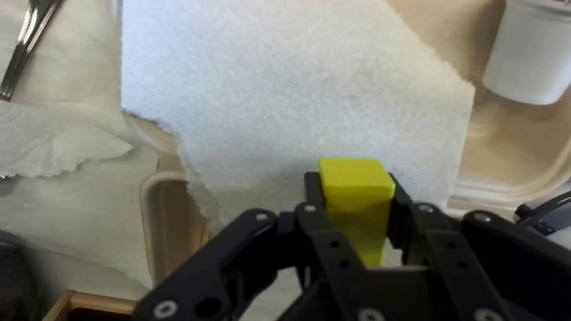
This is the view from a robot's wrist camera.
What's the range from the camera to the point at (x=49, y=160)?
From the lens, the point at (x=49, y=160) is about 22.1 centimeters away.
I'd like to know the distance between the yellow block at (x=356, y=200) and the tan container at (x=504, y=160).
As the crow flies, the yellow block at (x=356, y=200) to the tan container at (x=504, y=160) is 11.4 centimeters.
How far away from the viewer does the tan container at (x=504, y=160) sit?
In camera coordinates, the tan container at (x=504, y=160) has a depth of 19.5 centimeters.
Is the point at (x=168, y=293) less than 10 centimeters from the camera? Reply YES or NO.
YES.
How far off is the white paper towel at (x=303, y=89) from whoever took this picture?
Relative to the camera, the white paper towel at (x=303, y=89) sits at a depth of 17.3 centimeters.
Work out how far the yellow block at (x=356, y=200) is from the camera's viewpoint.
The distance from the camera to the yellow block at (x=356, y=200) is 14.2 centimeters.
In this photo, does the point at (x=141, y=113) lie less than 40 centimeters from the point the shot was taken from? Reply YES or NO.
YES.
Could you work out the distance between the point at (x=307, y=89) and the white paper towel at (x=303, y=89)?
From the point at (x=307, y=89) to the white paper towel at (x=303, y=89) it is 0.2 centimeters.
